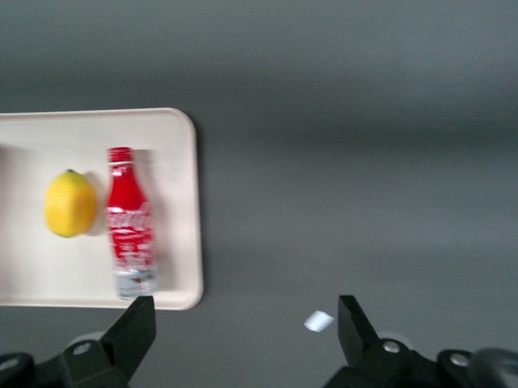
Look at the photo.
**Using the bottle located at [128, 209] as the anchor, say whether the tray located at [47, 270] is right or left of it in the image.**
left

**In which horizontal direction must the lemon located at [70, 200] be translated to be centred in the frame?**
right

**Quick one: in the image, is the tray located at [47, 270] down or up from the lemon located at [70, 200]?**
down

**Up or down in the image: which way must the tray located at [47, 270] move to reach the bottle located at [128, 209]?**
up

